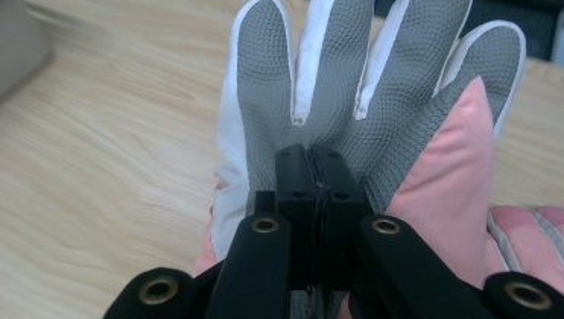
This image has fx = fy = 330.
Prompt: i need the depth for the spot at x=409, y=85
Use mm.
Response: 123

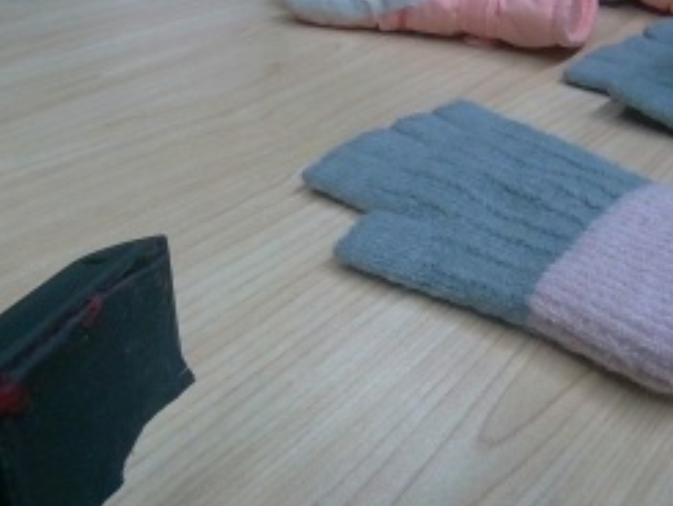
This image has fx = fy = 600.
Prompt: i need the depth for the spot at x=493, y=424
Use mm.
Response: 146

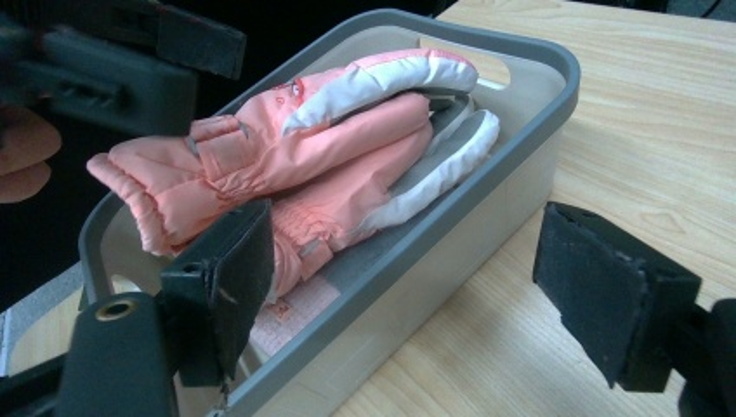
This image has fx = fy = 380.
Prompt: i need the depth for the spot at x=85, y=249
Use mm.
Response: 222

